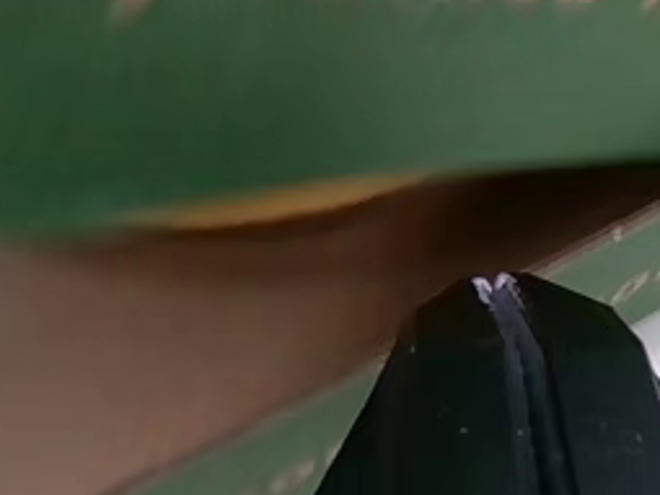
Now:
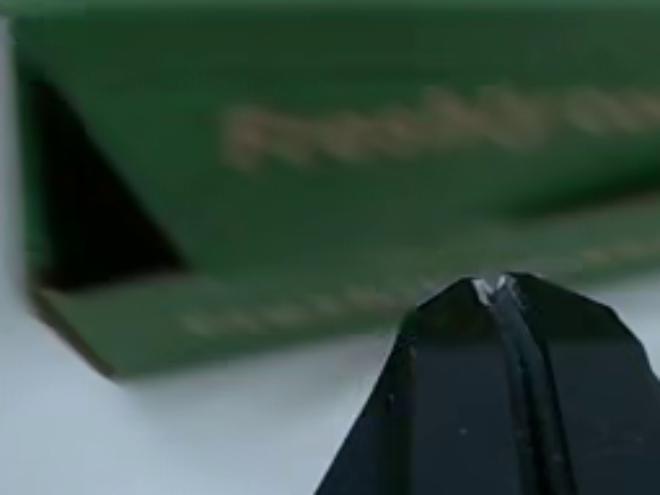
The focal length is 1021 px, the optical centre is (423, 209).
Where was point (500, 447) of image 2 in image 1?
on the gripper
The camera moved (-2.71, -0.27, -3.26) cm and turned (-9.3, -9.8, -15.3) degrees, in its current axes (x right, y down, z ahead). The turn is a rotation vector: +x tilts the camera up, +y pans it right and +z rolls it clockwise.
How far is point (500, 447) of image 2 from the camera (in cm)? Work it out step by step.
Same point in image 1: it moves with the camera, so can't triangulate
Depth ≈ 6.7 cm
